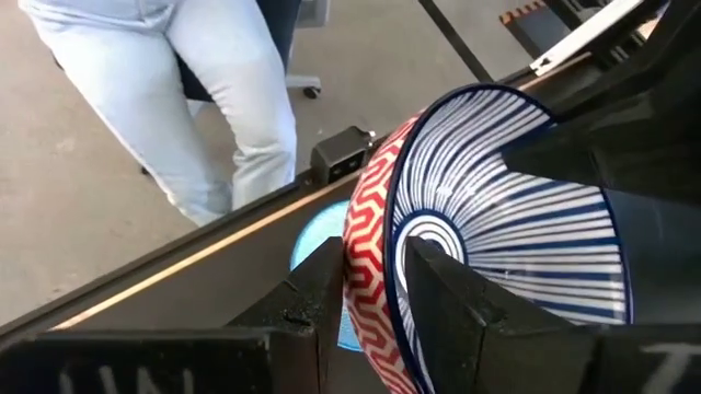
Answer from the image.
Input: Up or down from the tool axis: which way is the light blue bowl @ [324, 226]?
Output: down
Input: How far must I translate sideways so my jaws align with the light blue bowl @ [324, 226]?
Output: left 1.2in
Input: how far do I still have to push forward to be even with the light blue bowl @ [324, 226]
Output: 6.6in
